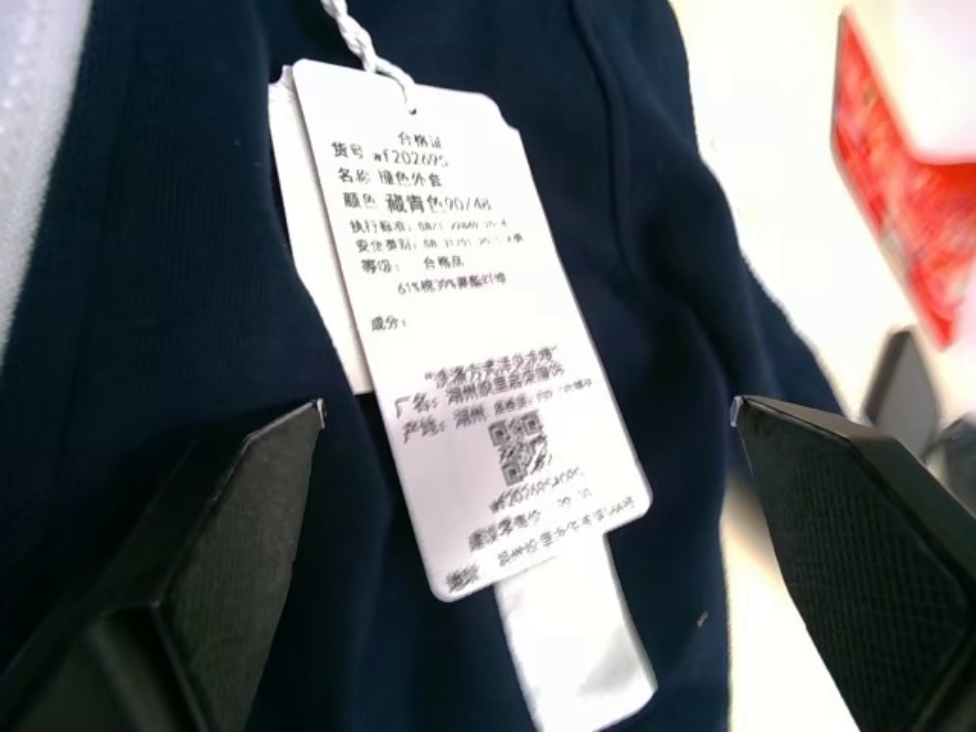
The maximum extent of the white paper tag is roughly 10 cm.
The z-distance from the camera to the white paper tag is 13 cm.
